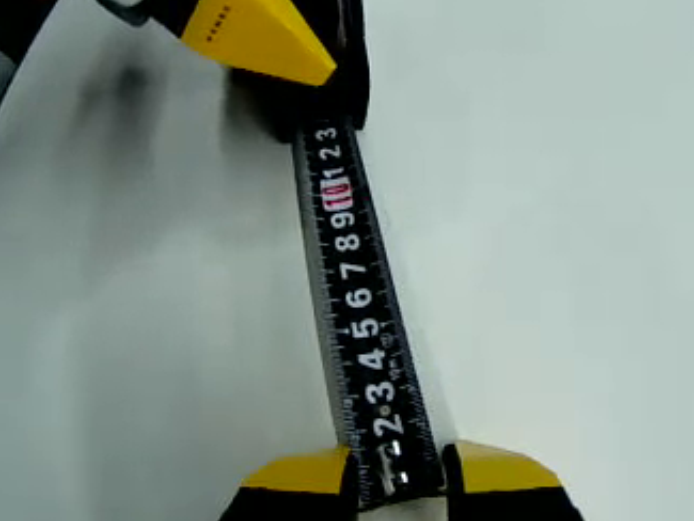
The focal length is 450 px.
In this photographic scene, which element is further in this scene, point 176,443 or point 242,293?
point 242,293

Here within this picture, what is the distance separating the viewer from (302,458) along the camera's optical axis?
0.10 metres

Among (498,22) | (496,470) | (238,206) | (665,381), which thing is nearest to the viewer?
(496,470)

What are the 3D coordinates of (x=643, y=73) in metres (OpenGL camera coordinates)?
(0.157, 0.098, -0.188)

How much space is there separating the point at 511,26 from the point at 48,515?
0.31 metres

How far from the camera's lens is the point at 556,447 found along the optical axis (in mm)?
122

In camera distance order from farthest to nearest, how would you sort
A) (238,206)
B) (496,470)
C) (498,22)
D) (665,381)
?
(498,22) > (238,206) > (665,381) > (496,470)

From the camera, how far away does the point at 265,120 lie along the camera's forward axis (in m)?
0.19

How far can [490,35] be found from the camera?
0.21 metres

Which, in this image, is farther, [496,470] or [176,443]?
[176,443]

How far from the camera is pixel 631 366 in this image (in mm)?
130

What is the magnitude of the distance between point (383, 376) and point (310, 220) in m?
0.06

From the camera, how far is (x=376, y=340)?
0.404 feet

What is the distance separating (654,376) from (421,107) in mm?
143

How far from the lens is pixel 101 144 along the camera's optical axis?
0.20 metres

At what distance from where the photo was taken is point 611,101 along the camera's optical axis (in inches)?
7.11

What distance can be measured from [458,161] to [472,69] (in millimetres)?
58

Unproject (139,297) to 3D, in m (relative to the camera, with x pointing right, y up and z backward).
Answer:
(-0.079, -0.015, -0.160)

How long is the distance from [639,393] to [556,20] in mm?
202

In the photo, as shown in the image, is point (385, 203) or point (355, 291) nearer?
point (355, 291)

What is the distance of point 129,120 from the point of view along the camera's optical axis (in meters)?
0.20

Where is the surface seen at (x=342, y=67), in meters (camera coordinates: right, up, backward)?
(-0.002, 0.070, -0.155)

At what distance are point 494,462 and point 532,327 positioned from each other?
6.0 centimetres
